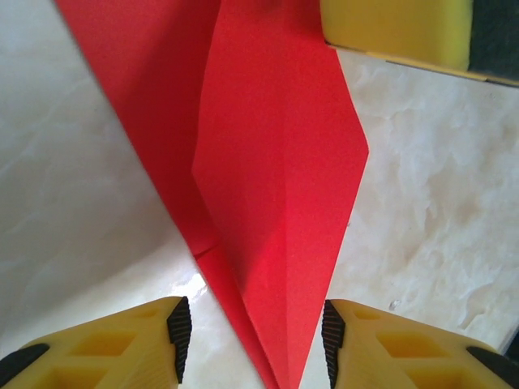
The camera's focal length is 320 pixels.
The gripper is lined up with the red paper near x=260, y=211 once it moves 0.002m to the right and 0.009m up.
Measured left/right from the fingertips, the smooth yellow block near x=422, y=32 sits 0.034m to the right.
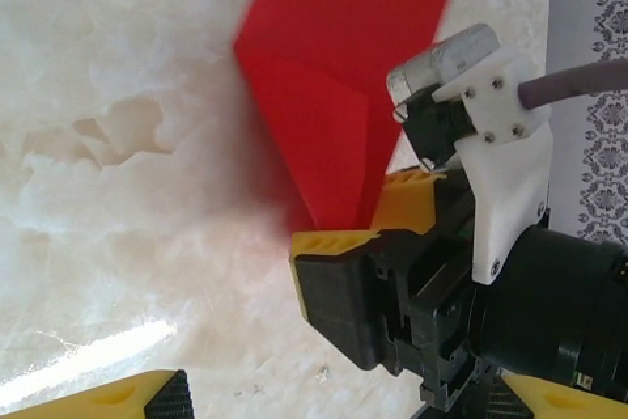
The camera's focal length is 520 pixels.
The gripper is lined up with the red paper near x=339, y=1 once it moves 0.000m to the left and 0.053m up.
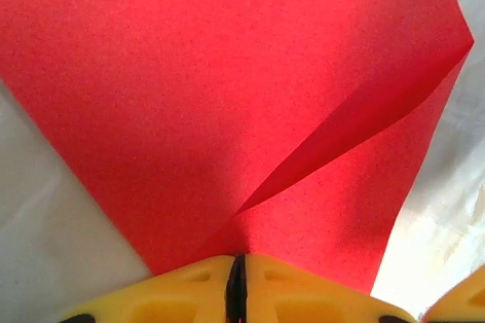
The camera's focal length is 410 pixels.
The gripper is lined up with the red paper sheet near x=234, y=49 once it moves 0.000m to the left and 0.052m up.
